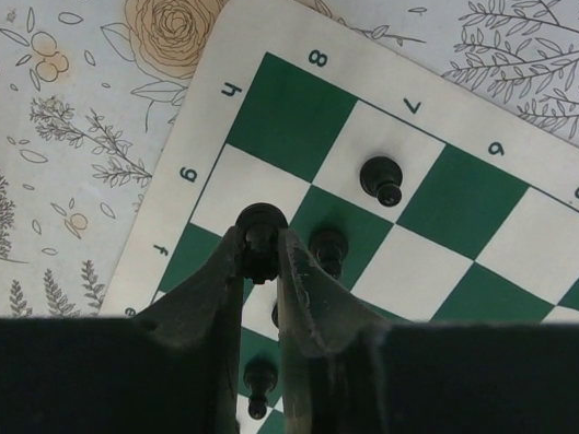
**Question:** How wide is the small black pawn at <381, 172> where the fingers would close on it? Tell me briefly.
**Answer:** About 0.015 m.

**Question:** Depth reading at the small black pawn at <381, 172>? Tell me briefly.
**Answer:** 0.173 m from the camera.

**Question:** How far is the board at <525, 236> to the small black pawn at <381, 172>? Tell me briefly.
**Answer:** Close to 0.066 m.

